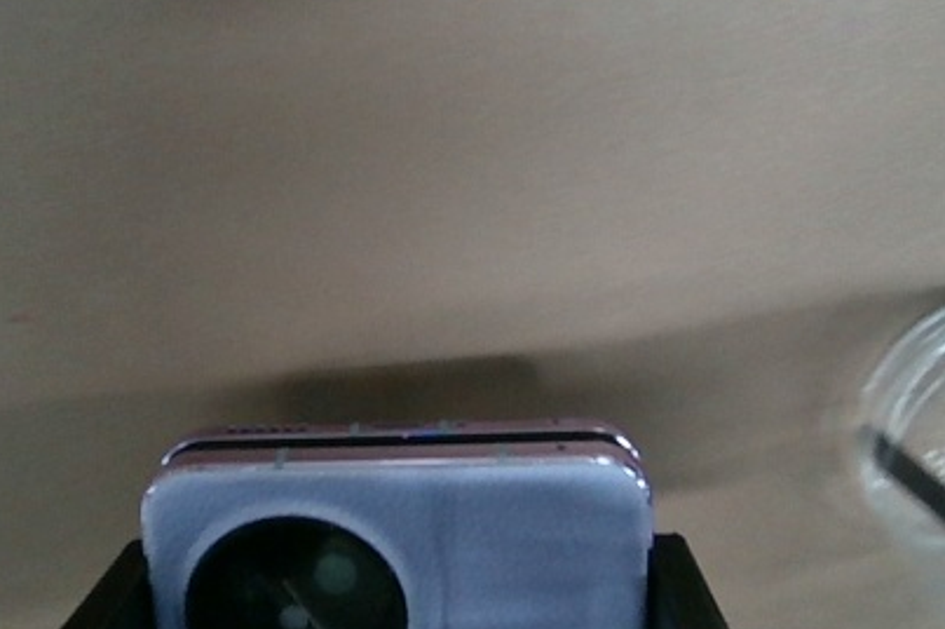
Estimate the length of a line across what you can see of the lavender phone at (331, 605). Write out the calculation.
Real size ≈ 7.1 cm
Endpoints: (158, 605), (643, 605)
Size in pixels = 643 − 158 = 485 px
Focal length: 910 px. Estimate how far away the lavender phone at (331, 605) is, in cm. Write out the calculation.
Depth = focal length × real size ÷ size in pixels = 910 × 7.1 ÷ 485 = 13.3 cm
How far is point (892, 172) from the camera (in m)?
0.15
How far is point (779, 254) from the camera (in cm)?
15.5
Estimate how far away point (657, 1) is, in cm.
13.3
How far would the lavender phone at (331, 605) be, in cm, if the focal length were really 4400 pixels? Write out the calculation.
Depth = focal length × real size ÷ size in pixels = 4400 × 7.1 ÷ 485 = 64.4 cm
